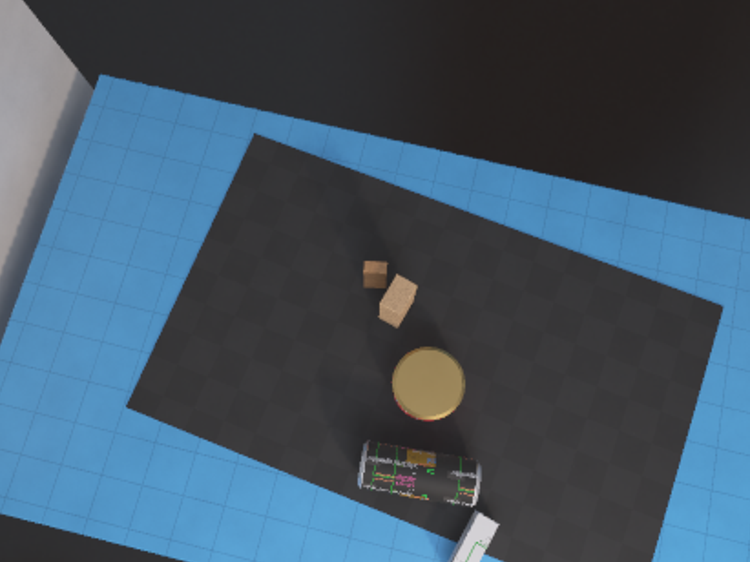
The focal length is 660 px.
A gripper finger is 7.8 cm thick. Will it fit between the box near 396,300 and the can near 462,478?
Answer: yes
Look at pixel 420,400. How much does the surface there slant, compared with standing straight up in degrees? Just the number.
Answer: 90
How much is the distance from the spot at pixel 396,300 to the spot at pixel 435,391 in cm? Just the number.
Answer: 11.9
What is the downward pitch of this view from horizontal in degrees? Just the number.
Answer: 76
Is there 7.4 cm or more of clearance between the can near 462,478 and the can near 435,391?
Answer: no
